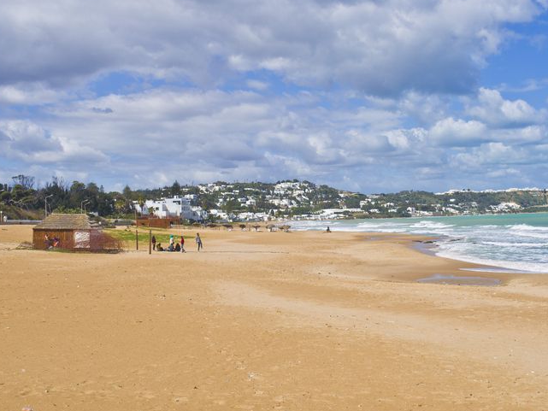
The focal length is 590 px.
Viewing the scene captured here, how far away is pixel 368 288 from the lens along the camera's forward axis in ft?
68.5

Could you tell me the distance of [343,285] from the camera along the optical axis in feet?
70.5

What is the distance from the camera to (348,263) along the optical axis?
113 ft

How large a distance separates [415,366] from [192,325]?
5129 millimetres

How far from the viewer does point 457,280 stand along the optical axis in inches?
985

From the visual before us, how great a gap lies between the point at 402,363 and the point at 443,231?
234ft

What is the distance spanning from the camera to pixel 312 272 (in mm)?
28230

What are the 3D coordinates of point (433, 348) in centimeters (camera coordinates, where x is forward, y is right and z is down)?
(1124, 303, 272)

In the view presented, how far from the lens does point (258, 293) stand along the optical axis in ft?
61.5

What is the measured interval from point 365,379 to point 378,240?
179ft

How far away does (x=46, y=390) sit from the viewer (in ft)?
27.0

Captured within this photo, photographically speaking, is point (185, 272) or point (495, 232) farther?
point (495, 232)

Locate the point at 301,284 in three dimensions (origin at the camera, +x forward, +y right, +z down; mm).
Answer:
(21580, 1008, 2870)

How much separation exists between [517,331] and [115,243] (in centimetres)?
2979

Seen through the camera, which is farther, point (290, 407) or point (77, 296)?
point (77, 296)

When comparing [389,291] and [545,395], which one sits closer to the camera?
[545,395]

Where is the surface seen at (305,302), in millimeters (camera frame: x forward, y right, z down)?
(17204, 926, 2777)

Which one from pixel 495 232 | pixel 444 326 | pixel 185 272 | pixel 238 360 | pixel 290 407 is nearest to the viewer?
pixel 290 407

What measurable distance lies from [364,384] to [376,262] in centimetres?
2709

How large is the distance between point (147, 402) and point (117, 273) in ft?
53.0

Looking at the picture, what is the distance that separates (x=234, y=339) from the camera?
1165 cm

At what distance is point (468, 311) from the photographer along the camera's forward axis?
617 inches

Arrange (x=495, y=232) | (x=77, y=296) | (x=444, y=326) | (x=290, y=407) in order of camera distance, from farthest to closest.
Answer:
(x=495, y=232) > (x=77, y=296) > (x=444, y=326) > (x=290, y=407)
